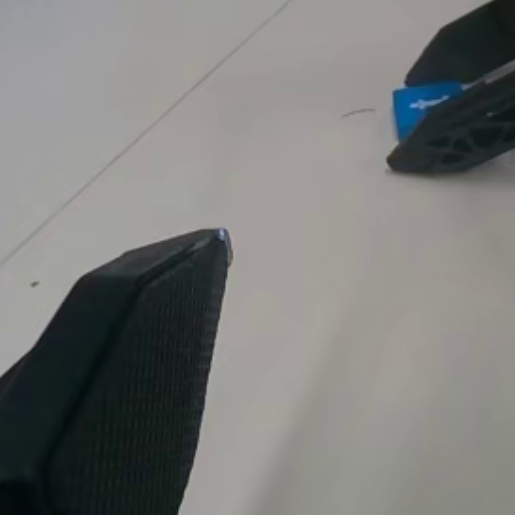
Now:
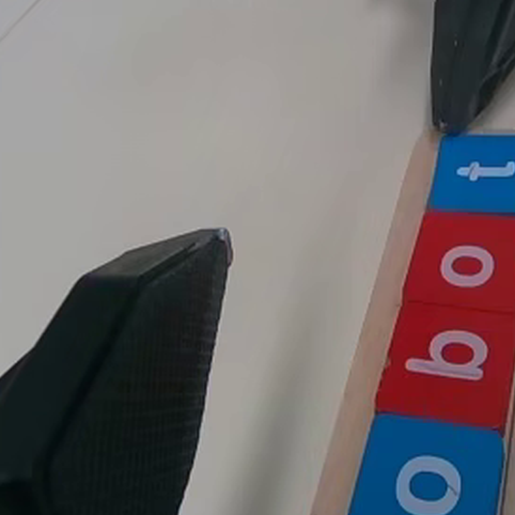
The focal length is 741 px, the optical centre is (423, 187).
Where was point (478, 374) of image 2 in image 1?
out of view
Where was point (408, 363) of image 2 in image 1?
out of view
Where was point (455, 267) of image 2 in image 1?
out of view
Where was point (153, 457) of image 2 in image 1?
on the gripper
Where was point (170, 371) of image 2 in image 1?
on the gripper
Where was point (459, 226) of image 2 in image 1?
out of view
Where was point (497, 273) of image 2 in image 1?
out of view
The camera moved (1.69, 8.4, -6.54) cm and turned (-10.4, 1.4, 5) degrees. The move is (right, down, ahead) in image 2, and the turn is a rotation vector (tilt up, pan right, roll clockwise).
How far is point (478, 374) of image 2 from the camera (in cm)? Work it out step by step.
In image 1: out of view, so can't triangulate
Depth ~ 18.2 cm
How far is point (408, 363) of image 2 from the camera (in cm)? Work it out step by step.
In image 1: out of view, so can't triangulate
Depth ~ 18.6 cm
